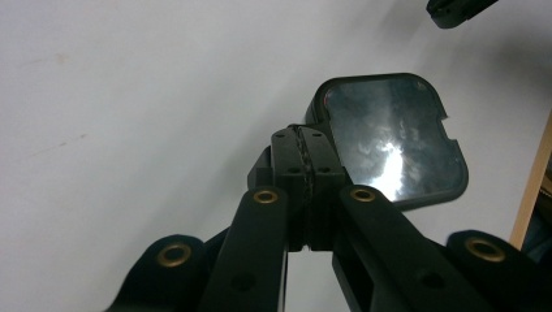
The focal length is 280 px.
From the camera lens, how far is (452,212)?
0.750 ft

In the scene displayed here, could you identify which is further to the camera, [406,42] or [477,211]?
[406,42]

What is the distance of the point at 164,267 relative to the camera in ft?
0.186

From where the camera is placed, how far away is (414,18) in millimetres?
294

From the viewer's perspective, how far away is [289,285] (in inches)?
7.57

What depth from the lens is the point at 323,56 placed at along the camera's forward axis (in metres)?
0.260

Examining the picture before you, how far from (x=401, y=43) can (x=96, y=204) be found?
0.300 m

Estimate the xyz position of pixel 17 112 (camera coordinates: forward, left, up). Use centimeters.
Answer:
(20.2, 18.6, 3.2)

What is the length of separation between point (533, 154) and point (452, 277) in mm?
296

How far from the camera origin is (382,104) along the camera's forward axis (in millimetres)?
149

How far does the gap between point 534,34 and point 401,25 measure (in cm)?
16.2

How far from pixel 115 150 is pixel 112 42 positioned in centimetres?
9.6

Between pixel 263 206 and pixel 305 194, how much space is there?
0.059 ft

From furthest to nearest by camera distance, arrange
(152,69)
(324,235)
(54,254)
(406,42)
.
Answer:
(406,42)
(152,69)
(54,254)
(324,235)

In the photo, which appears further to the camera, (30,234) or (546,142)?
(546,142)

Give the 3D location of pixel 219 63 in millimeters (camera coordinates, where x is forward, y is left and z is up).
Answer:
(241, 48, 80)

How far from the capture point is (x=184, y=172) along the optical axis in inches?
8.14

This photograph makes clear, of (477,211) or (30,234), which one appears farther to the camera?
(477,211)

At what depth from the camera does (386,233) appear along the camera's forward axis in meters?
0.063

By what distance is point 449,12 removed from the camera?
0.700 ft

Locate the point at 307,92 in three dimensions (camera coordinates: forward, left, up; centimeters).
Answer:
(24.4, -2.7, 5.5)

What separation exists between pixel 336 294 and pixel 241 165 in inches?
4.48

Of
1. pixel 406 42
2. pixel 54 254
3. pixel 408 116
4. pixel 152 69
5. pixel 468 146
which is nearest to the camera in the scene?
pixel 408 116
